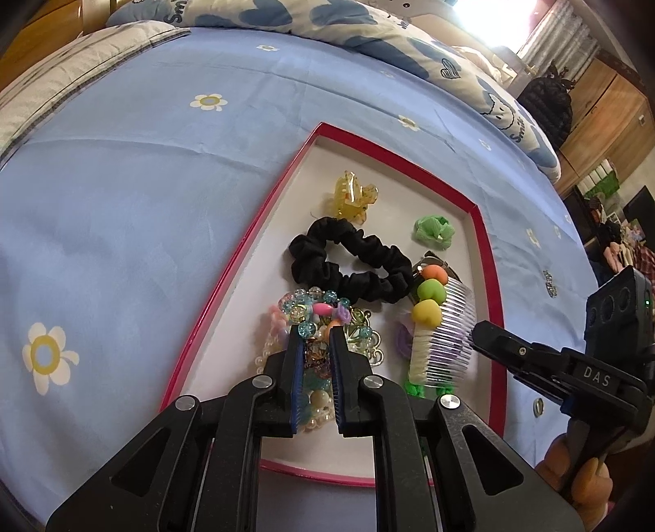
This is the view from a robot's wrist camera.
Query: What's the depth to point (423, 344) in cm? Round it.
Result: approx. 14 cm
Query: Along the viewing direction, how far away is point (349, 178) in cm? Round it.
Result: approx. 20 cm
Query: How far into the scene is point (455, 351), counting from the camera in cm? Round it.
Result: approx. 14 cm
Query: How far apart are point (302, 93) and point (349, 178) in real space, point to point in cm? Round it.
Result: approx. 21 cm
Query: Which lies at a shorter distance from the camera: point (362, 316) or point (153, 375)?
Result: point (153, 375)
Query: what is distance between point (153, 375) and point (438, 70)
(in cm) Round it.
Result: approx. 94 cm
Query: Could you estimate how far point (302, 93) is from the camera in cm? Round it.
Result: approx. 30 cm
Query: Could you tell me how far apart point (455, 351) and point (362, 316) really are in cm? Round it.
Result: approx. 7 cm
